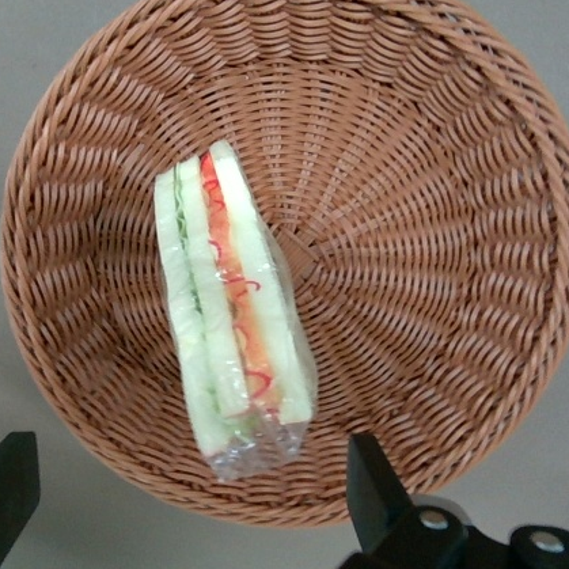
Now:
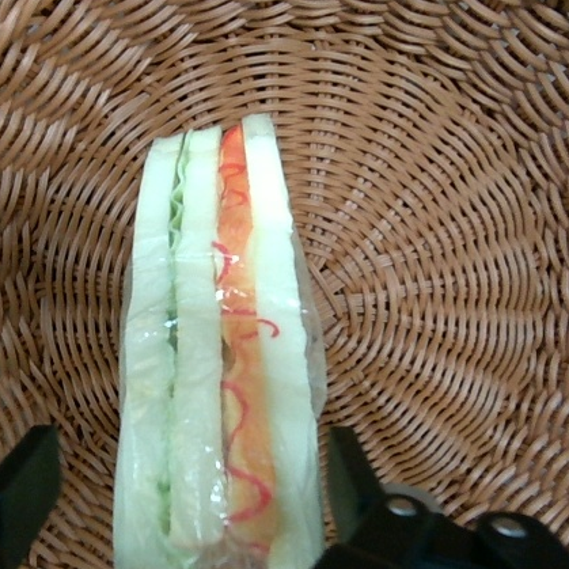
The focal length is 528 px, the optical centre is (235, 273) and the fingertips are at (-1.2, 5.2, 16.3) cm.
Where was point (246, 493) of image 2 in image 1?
[257, 382]
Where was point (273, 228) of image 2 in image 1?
[244, 221]
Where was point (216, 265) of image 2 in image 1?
[214, 254]
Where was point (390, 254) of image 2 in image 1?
[340, 209]
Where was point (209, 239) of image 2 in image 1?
[206, 239]
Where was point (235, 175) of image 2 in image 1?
[214, 189]
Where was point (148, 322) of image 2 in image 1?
[181, 301]
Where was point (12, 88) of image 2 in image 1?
[76, 134]
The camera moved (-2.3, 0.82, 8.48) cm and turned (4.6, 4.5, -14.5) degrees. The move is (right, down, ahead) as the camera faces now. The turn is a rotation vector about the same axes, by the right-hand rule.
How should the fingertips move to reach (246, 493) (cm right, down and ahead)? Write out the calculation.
In image 1: (257, 382)
Lens distortion: small
With the camera's turn undone = (257, 382) rotated by (-4.6, -4.5, 14.5) degrees = (182, 424)
Disparity in y = 424 - 493 = -69 px
Pixels from centre = 424 - 273 = 151 px
Depth = (focal length * move down - pixels from centre * move ahead) / disparity = (528 * 0.82 - 151 * 8.48) / (-69) = (432.96 - 1280.48) / (-69) = -847.52 / (-69) = 12.3 cm
Right of the camera = (x - centre x) * depth / focal length = (246 - 235) * 12.3 / 528 = 0.3 cm
Down from the camera = (y - centre y) * depth / focal length = (493 - 273) * 12.3 / 528 = 5.1 cm
From the fingertips = (right, down, depth) - fingertips = (0.3, 5.1, 12.3) - (-1.2, 5.2, 16.3) = (1.5, -0.1, -4.0) cm
Would the fingertips close on that exact spot? maybe
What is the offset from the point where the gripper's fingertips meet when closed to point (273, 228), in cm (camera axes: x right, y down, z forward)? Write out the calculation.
In image 1: (244, 221)
Lens distortion: small
With the camera's turn undone = (244, 221) rotated by (-4.6, -4.5, 14.5) degrees = (210, 262)
Disparity in x = 210 - 273 = -63 px
Pixels from centre = 210 - 235 = -25 px
Depth = (focal length * move right - pixels from centre * move ahead) / disparity = (528 * (-2.3) - (-25) * 8.48) / (-63) = (-1214.4 - (-212)) / (-63) = -1002.4 / (-63) = 15.9 cm
Right of the camera = (x - centre x) * depth / focal length = (273 - 235) * 15.9 / 528 = 1.1 cm
Down from the camera = (y - centre y) * depth / focal length = (228 - 273) * 15.9 / 528 = -1.4 cm
From the fingertips = (right, down, depth) - fingertips = (1.1, -1.4, 15.9) - (-1.2, 5.2, 16.3) = (2.3, -6.6, -0.4) cm
Would the fingertips close on that exact spot? no
